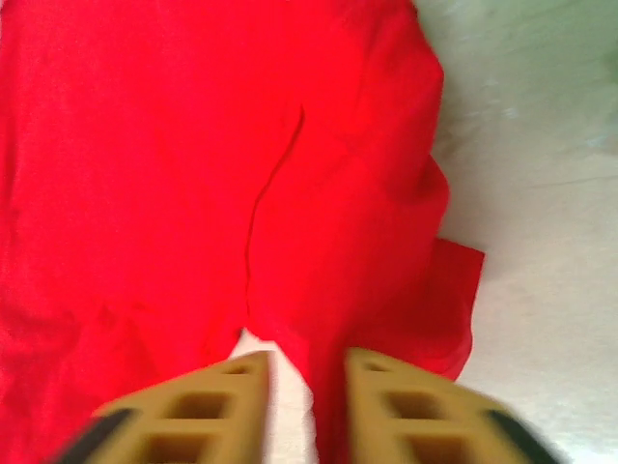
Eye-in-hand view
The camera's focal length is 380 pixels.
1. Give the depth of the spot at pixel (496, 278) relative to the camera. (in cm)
16
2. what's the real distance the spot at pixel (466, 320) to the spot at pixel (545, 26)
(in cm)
12
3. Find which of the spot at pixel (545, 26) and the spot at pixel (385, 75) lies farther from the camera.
spot at pixel (385, 75)
